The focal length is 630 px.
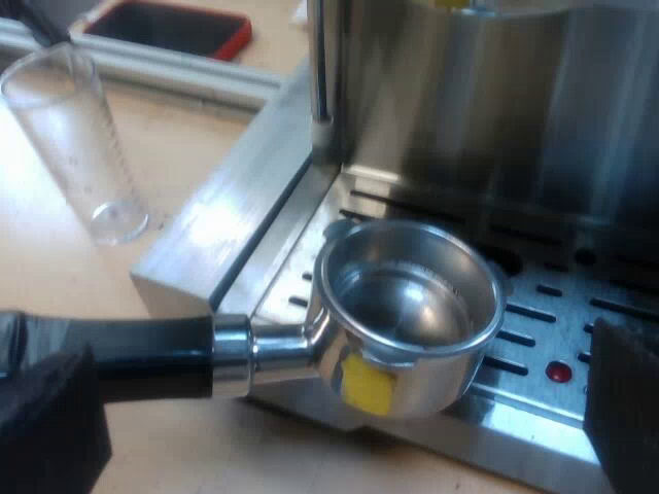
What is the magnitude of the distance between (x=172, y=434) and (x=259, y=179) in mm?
150

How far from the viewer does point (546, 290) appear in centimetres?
30.0

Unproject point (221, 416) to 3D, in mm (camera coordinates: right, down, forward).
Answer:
(-61, 83, 331)

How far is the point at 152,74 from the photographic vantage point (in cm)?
49.7

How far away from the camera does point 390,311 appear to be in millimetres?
248

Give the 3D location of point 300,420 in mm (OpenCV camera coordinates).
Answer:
(-20, 84, 325)

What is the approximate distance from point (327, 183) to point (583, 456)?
19.5 centimetres

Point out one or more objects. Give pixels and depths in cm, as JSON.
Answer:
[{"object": "shiny steel espresso machine", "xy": [463, 103], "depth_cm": 30.4}]

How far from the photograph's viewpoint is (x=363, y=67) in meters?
0.312

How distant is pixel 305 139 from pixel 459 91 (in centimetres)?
12.1

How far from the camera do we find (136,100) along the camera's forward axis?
521mm

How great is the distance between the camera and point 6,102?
333mm

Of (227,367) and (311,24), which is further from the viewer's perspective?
(311,24)

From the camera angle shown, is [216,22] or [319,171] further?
[216,22]

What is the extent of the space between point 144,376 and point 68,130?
209 millimetres

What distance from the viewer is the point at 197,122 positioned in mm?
496

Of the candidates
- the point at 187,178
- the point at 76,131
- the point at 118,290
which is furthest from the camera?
the point at 187,178

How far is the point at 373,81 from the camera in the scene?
1.038ft
